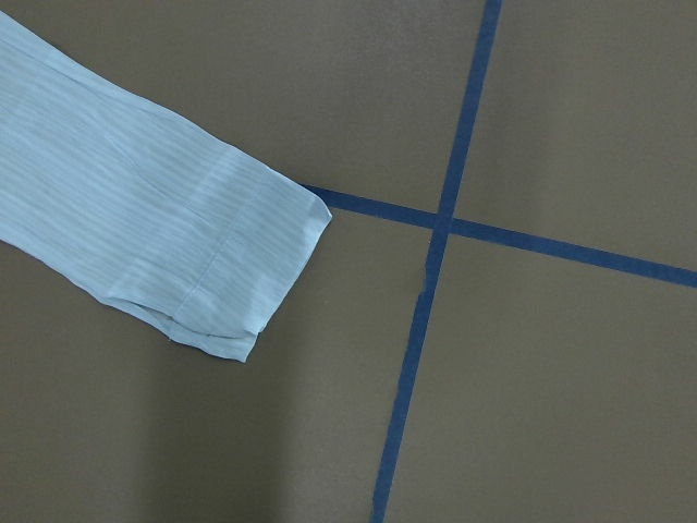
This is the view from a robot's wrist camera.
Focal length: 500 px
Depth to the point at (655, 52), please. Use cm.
31.4 centimetres.
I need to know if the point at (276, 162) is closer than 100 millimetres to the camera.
No.
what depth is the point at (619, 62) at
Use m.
0.314 metres.
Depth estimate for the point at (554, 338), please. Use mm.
317 millimetres.
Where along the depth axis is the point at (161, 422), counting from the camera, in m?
0.316 metres.
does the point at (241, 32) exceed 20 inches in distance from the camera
No.
